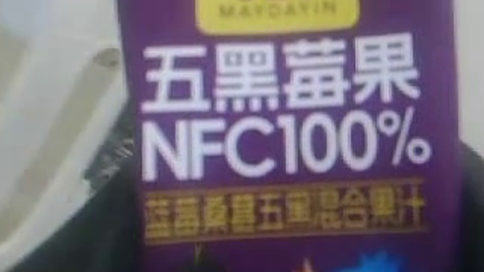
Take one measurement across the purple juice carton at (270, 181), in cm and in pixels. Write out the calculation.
Real size ≈ 4.3 cm
Endpoints: (140, 188), (460, 173)
Size in pixels = sqrt((460 - 140)^2 + (188 - 173)^2) = 320 px
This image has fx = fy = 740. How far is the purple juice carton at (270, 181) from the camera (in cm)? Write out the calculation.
Depth = focal length * real size / size in pixels = 740 * 4.3 / 320 = 9.9 cm
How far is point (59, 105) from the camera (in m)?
0.224
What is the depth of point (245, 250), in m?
0.099
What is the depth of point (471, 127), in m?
0.290
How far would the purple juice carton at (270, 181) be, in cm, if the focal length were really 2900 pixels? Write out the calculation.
Depth = focal length * real size / size in pixels = 2900 * 4.3 / 320 = 39.0 cm
